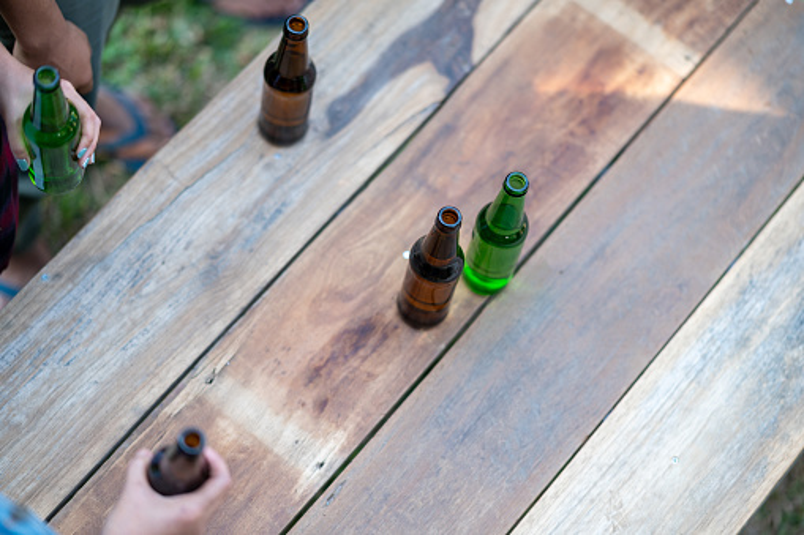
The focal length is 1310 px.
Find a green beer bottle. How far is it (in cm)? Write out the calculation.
Location: (51, 134)
Opposite edges: (45, 65), (57, 193)
Size in pixels = √((57 − 45)² + (193 − 65)²) = 129 px
Physical size ≈ 14.0 cm
Distance from the camera = focal length × physical size ÷ size in pixels = 1310 × 14.0 ÷ 129 = 142.2 cm
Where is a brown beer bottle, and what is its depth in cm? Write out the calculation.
Location: (288, 86)
Opposite edges: (280, 144), (297, 14)
Size in pixels = √((297 − 280)² + (144 − 14)²) = 131 px
Physical size ≈ 15.3 cm
Distance from the camera = focal length × physical size ÷ size in pixels = 1310 × 15.3 ÷ 131 = 153.0 cm
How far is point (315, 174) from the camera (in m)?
1.576
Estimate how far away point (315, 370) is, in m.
1.489
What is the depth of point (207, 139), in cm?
158.2
